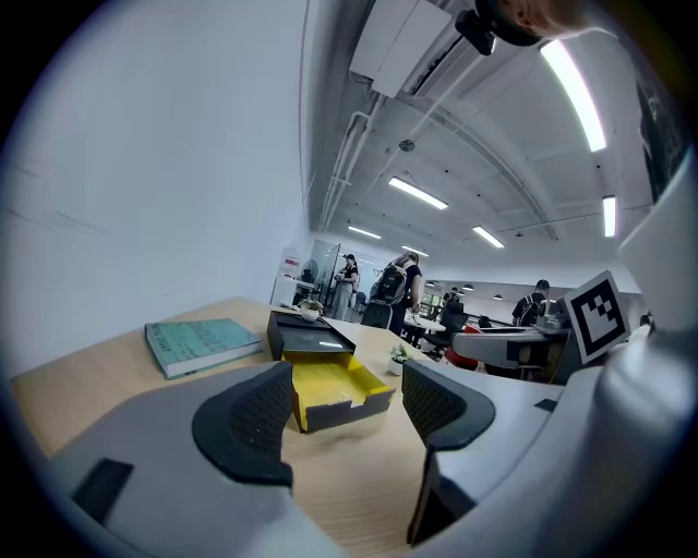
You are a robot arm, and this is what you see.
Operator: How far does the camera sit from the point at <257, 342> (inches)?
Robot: 15.4in
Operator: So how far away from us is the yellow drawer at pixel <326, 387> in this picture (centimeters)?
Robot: 33.1cm
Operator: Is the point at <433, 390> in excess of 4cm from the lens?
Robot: yes
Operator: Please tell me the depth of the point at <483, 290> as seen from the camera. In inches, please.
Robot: 187.9in
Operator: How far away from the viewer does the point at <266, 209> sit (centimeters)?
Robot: 114.3cm
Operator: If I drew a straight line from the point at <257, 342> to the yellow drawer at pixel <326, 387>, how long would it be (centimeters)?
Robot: 21.5cm
